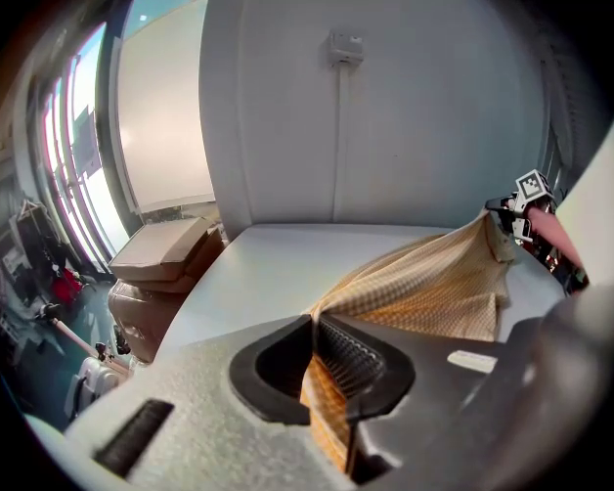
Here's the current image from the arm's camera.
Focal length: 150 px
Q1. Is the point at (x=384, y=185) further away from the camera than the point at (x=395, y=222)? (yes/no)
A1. No

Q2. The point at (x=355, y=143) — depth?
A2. Around 13.7in.

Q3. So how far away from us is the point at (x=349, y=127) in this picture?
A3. That's 12.8in.

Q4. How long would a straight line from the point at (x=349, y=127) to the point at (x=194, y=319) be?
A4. Roughly 21.4in in a straight line.

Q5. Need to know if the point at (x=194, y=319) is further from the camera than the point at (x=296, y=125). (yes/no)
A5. No

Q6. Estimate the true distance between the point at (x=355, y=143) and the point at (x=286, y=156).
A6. ~7.6in

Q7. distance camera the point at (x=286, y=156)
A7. Approximately 14.2in.

